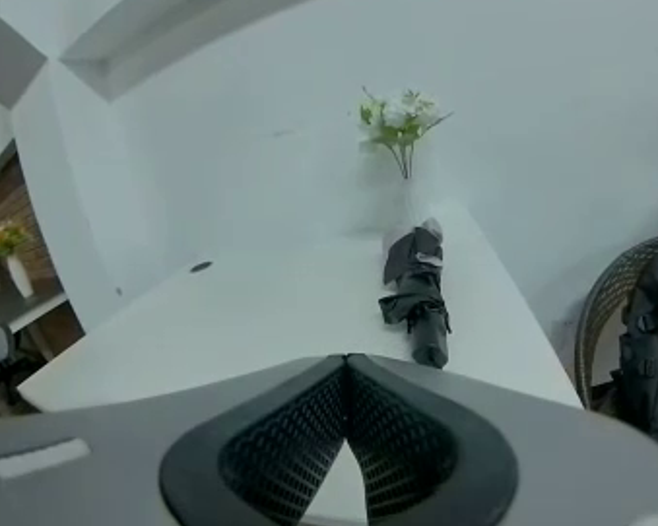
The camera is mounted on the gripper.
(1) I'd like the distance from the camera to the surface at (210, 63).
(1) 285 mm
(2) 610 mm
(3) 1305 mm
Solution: (2) 610 mm
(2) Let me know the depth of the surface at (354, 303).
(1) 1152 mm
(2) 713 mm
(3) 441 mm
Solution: (3) 441 mm
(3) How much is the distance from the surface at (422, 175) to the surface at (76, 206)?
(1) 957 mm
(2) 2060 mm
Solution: (1) 957 mm
